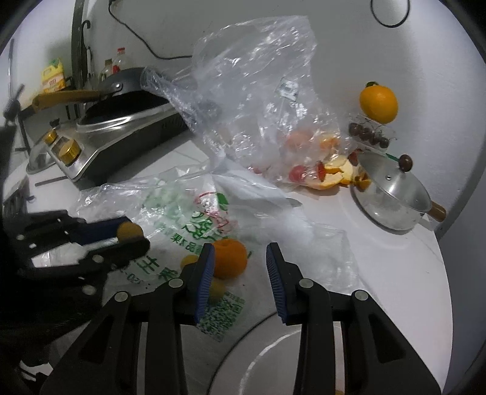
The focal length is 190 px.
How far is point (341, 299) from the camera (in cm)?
6.5
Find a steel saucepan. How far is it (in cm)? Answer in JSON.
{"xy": [387, 191], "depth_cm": 20.7}
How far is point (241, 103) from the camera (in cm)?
24.2
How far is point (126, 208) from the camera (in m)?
0.212
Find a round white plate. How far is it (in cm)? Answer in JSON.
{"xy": [277, 345], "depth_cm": 11.6}
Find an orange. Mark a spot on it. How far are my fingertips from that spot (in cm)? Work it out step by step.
Where the fingertips would meet: at (241, 250), depth ≈ 12.9 cm
Orange: at (231, 261), depth ≈ 16.0 cm
Forward = object depth − fingertip depth = 16.0 − 12.9 = 3.1 cm
Right of the fingertips ≈ -0.8 cm
Down from the fingertips ≈ 1.9 cm
Straight-line distance = √(forward² + right² + down²) = √(3.1² + (-0.8)² + 1.9²) = 3.7 cm
